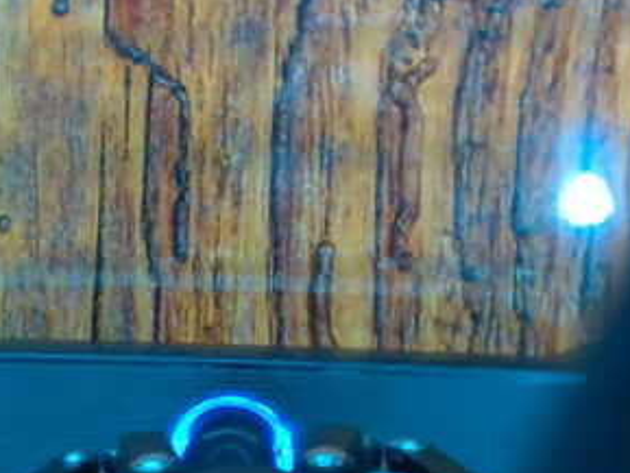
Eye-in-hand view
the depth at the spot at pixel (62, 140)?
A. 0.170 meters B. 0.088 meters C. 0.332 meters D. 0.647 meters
C
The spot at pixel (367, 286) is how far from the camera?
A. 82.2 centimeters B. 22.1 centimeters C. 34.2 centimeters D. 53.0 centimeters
C
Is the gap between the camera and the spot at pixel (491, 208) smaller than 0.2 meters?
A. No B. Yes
A
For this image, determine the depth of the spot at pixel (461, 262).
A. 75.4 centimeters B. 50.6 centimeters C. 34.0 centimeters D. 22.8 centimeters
C
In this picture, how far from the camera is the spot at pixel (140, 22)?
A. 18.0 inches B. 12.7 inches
B
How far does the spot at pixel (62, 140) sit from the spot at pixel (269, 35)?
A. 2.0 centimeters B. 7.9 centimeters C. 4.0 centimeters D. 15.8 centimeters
B
